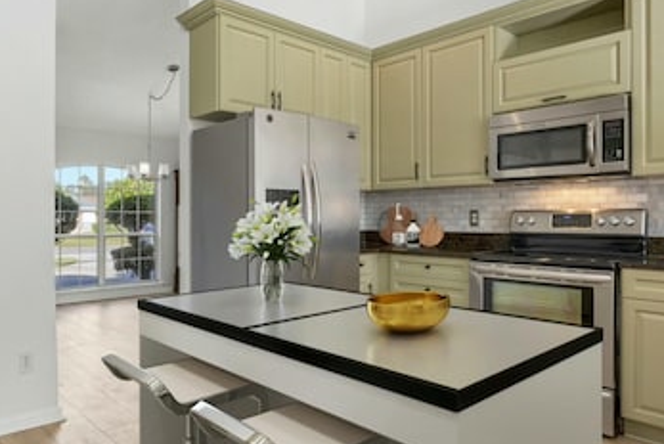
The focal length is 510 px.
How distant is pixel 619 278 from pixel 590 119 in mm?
927

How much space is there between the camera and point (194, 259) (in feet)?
10.8

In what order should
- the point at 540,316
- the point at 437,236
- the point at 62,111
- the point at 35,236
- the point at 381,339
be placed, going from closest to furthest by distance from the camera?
the point at 381,339, the point at 35,236, the point at 540,316, the point at 437,236, the point at 62,111

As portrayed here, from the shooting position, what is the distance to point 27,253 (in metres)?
2.59

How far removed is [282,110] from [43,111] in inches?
59.4

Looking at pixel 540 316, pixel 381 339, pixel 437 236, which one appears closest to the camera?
pixel 381 339

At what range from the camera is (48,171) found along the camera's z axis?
8.74 feet

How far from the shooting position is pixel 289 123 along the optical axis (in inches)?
126

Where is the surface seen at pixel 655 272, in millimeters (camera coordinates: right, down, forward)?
(1538, 244, 2782)

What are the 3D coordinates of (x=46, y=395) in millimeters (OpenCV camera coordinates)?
(-1592, 967, 2668)

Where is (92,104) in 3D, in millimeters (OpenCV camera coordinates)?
(-3264, -1600, 6545)

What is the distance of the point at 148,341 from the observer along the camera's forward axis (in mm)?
2009

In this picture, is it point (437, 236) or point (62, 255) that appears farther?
point (62, 255)

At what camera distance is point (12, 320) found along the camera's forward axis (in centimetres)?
254

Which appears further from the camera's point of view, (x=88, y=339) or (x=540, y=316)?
(x=88, y=339)

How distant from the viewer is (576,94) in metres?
3.25

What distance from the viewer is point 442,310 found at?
4.68 ft

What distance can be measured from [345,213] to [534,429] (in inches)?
95.2

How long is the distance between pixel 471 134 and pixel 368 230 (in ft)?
4.38

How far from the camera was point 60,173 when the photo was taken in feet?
23.0

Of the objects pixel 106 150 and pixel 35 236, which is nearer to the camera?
pixel 35 236

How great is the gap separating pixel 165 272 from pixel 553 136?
641 cm

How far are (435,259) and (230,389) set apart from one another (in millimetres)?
2306
